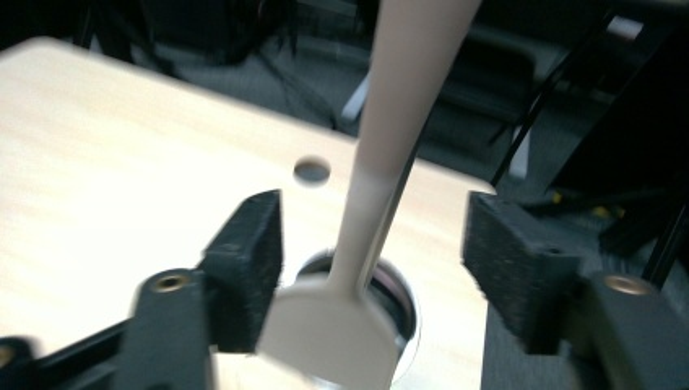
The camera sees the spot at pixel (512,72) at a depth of 1.22 m.
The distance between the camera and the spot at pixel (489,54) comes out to 1.28 m.
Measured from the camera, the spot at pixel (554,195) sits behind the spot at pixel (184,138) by 0.91 m.
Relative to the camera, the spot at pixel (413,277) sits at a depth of 0.41 m.
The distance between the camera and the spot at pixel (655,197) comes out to 1.07 m.
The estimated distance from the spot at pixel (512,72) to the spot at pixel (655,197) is 0.59 m.
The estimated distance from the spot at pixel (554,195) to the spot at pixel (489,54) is 0.63 m.
